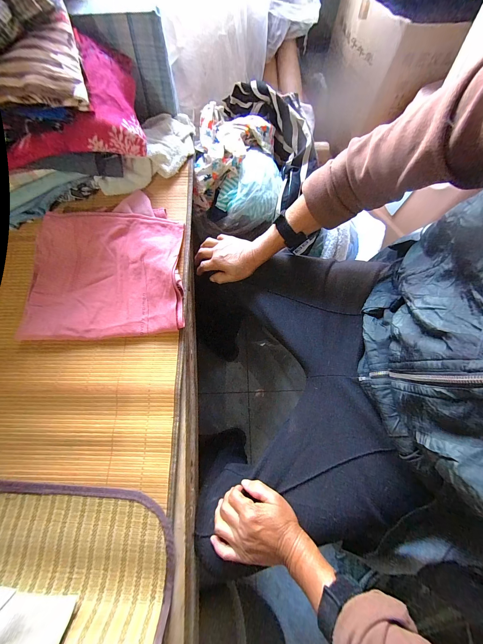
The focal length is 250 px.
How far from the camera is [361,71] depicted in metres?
0.84

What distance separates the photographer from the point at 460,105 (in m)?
0.20

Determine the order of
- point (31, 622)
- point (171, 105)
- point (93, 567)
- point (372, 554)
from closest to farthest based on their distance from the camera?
point (31, 622), point (93, 567), point (372, 554), point (171, 105)

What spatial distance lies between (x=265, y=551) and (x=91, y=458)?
278 mm

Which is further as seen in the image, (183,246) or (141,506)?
(183,246)

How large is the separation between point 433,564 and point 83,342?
0.62 meters

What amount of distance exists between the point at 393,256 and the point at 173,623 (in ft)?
2.10

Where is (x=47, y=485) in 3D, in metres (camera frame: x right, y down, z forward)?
(-0.282, 0.238, 0.363)

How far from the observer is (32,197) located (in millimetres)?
453

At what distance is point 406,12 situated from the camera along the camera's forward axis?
68.1 centimetres

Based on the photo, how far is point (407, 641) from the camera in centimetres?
23.2

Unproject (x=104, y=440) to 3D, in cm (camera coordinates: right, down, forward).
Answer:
(-20.9, 18.2, 38.1)

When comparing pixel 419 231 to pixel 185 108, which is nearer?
pixel 419 231

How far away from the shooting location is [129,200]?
47.9 cm

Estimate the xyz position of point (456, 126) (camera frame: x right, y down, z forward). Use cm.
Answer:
(17.4, -15.8, 20.2)

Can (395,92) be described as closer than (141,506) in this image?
No

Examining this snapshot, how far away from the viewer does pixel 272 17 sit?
718mm

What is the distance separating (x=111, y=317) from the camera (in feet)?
1.39

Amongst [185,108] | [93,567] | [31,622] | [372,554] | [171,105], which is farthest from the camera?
[185,108]

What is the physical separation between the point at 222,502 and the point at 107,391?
24.5cm

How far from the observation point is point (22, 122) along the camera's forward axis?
37.9cm

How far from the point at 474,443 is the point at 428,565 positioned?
1.087ft

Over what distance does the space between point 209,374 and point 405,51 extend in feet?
3.78
